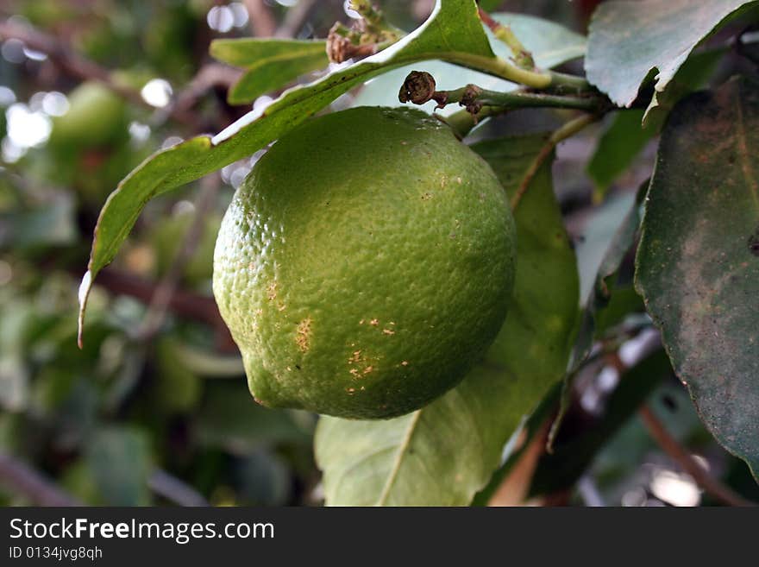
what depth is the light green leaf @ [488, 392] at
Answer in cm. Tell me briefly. The light green leaf @ [488, 392] appears at a camera distance of 29.5 cm.
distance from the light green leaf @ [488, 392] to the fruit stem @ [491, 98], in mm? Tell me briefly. The distance of the light green leaf @ [488, 392] from the fruit stem @ [491, 98] is about 77 mm.
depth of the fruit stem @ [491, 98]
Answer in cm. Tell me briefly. The camera sees the fruit stem @ [491, 98] at a depth of 25.9 cm.
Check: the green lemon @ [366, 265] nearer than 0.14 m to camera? No
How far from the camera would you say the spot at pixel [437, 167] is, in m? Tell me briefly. The range from the camera to the spot at pixel [437, 167] is 0.252 m.
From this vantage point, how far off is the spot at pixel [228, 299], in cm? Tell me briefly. From where the picture was taken, the spot at pixel [228, 299] is about 25.7 cm away.
